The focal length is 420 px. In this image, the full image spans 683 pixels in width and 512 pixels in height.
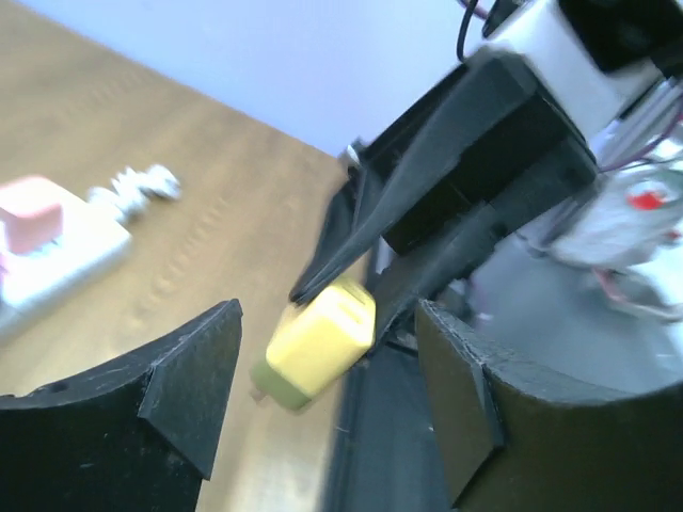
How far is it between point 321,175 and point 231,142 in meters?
0.14

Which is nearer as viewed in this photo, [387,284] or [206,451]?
[206,451]

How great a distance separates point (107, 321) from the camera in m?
0.34

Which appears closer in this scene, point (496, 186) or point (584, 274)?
point (496, 186)

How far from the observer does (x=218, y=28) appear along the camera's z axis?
2.143 ft

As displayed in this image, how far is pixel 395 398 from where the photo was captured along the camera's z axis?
0.40 metres

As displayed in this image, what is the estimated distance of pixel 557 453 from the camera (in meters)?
0.06

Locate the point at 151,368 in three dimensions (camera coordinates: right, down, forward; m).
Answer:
(-0.040, 0.022, 0.086)

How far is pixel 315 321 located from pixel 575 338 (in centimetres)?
58.2

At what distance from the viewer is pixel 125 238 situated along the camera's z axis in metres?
0.37

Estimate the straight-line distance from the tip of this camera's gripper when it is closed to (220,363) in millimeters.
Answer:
41

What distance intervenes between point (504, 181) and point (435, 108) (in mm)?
41

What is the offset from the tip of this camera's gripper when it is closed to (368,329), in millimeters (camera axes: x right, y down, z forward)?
(15, 9, 5)

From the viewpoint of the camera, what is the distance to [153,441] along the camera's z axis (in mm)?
85

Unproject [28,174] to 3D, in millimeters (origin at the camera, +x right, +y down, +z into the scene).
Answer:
(-314, -87, 410)

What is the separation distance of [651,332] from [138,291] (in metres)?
0.80

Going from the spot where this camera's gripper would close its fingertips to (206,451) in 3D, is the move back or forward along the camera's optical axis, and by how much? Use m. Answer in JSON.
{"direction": "back", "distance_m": 0.031}

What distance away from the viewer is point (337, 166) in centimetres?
69.9

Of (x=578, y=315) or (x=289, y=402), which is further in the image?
(x=578, y=315)

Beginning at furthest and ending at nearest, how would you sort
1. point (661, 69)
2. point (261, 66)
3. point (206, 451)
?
1. point (261, 66)
2. point (661, 69)
3. point (206, 451)

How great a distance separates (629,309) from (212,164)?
0.70m

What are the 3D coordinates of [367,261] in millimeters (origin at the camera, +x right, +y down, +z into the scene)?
(30, 0, 546)

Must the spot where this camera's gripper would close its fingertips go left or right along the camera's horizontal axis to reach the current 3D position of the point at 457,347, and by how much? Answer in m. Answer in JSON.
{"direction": "right", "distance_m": 0.034}

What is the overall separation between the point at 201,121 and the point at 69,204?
305mm

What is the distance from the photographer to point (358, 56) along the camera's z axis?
0.65 metres

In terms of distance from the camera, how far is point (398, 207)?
16.0cm

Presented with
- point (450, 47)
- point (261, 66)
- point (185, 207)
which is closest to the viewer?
point (185, 207)
